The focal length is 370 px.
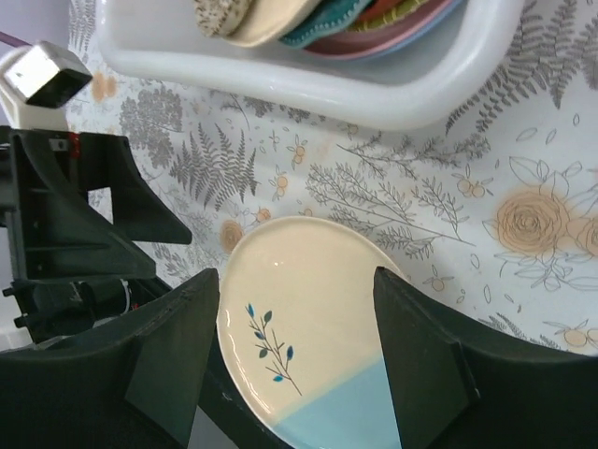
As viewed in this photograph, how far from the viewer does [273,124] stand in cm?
36.2

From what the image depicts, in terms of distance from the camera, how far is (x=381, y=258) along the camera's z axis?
254mm

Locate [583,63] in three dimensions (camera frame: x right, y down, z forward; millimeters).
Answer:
(167, -97, 214)

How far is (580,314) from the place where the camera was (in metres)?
0.228

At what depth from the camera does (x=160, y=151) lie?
0.484 meters

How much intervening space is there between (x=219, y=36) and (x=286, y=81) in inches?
4.94

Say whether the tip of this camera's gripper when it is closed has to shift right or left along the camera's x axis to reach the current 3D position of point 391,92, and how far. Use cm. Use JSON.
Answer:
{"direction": "right", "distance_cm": 4.1}

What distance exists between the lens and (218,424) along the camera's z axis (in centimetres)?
47.2

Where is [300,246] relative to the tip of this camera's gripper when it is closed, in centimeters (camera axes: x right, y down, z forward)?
(0.2, -0.5, 14.6)

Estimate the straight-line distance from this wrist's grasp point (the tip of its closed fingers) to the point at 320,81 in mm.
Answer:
95

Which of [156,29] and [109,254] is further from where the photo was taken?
[156,29]

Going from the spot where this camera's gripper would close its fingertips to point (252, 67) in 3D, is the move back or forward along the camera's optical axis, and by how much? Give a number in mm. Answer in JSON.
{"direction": "forward", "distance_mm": 52}

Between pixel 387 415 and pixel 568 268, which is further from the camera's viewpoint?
pixel 387 415

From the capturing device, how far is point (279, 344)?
323 mm

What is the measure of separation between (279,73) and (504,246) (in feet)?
0.613

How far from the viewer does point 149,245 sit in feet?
1.724

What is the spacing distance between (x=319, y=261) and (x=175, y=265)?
0.905 feet

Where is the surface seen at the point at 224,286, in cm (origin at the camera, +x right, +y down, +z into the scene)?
(-7.0, 5.5, 34.7)

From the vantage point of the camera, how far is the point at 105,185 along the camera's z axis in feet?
1.105

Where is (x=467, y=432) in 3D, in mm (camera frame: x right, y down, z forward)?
(32, 39, 69)

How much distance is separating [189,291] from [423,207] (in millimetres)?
215

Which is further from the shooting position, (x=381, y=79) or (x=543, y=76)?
(x=381, y=79)

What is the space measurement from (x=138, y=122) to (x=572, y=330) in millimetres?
529

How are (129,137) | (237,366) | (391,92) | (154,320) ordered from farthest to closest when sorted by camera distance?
1. (129,137)
2. (237,366)
3. (391,92)
4. (154,320)

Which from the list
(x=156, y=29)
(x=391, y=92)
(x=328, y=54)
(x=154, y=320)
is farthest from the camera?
(x=156, y=29)

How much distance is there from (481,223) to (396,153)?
0.082m

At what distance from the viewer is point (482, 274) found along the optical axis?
0.260 m
